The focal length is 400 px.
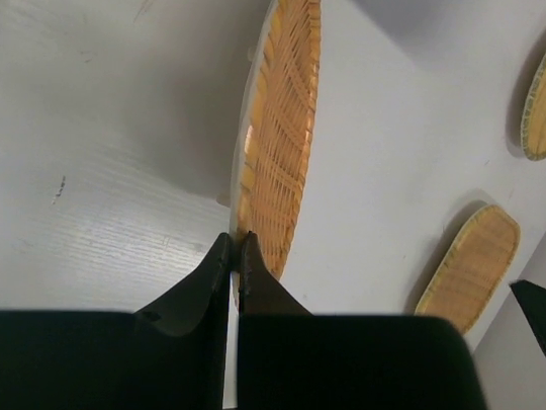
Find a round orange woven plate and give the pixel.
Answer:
[279,129]

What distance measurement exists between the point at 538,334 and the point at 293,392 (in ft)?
1.367

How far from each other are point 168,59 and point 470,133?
0.356 m

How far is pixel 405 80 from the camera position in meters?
0.340

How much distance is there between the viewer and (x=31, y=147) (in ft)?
0.622

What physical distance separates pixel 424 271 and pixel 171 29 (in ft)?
1.388

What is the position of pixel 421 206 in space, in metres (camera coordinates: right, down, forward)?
(0.160, 0.001, 0.438)

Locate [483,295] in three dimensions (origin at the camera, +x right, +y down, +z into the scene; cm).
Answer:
(31.7, 13.5, 61.2)

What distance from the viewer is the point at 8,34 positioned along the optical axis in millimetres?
166

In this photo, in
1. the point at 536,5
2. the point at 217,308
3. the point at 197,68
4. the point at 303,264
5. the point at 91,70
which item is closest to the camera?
the point at 217,308

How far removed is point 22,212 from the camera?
0.199 meters

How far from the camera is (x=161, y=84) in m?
0.216

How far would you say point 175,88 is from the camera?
22.2cm

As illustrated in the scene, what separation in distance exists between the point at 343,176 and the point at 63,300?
230mm

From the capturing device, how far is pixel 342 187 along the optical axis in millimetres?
346

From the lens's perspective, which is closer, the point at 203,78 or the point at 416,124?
the point at 203,78

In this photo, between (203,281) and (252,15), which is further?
(252,15)

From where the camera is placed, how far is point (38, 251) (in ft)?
0.695
